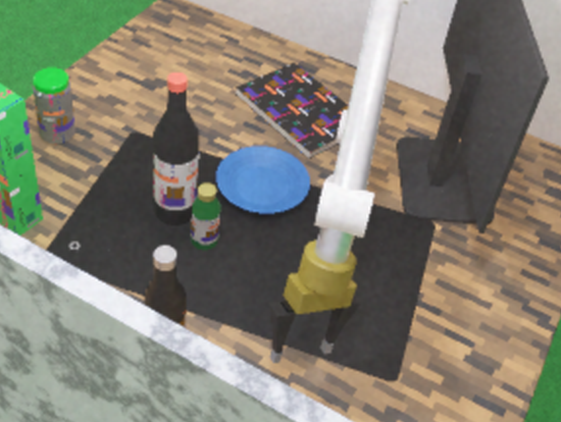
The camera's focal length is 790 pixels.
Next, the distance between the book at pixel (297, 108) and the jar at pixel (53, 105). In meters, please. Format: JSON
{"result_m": 0.49}

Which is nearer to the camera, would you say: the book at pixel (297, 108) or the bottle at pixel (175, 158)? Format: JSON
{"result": "bottle"}

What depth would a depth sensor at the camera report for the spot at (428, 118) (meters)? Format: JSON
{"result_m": 1.67}

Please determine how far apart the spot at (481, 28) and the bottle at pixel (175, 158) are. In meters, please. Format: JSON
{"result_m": 0.57}

